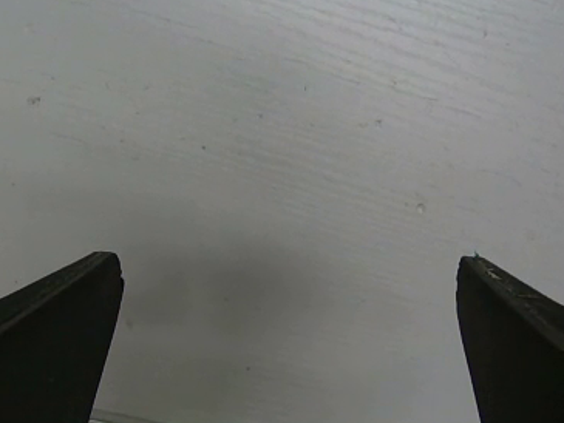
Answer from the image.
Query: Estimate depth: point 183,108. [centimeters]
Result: Maybe 25.7 centimeters.
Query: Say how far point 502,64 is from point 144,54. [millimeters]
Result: Estimated: 151 millimeters.
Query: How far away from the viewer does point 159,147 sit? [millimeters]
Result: Close to 260 millimeters.
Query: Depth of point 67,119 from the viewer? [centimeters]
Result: It's 25.6 centimeters away.
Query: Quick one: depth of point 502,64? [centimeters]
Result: 25.5 centimeters, roughly.
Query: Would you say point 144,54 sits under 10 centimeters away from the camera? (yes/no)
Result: No.
